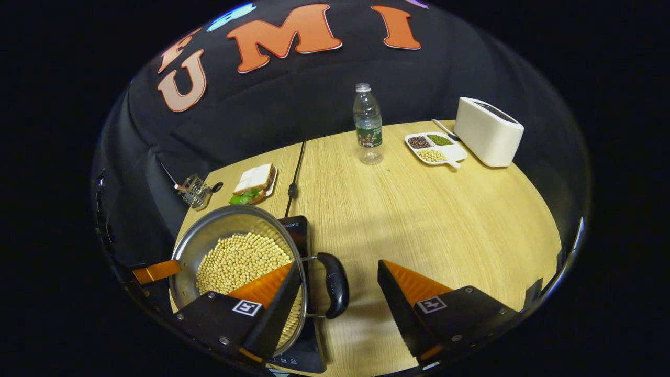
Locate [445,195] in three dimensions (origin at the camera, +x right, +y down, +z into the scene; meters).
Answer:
(0.222, 0.007, 0.289)

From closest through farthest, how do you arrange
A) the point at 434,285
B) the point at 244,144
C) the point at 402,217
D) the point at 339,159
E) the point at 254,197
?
the point at 434,285 → the point at 402,217 → the point at 254,197 → the point at 339,159 → the point at 244,144

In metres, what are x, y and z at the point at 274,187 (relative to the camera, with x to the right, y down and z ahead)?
(-0.158, -0.015, 0.409)

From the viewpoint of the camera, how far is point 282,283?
106mm

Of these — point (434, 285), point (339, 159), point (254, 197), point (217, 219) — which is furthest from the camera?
point (339, 159)

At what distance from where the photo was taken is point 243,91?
406 mm

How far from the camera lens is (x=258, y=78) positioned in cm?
38.2

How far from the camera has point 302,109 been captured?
50.0 cm

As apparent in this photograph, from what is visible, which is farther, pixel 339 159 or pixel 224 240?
pixel 339 159

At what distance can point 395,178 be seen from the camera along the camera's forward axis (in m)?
0.352

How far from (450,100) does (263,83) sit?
708 millimetres

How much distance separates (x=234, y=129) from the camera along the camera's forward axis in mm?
519

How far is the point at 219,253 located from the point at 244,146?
52.4 cm

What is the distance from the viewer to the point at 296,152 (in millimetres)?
517

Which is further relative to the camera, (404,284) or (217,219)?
(217,219)

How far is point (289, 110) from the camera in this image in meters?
0.499

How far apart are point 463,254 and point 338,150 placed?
427mm

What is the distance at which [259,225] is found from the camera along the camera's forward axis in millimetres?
218

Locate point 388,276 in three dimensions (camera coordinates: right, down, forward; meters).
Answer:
(0.043, 0.078, 0.116)

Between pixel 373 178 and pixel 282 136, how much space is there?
1.344ft

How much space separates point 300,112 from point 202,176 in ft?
2.023

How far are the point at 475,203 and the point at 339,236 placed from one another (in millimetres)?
284

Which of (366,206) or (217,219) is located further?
(366,206)
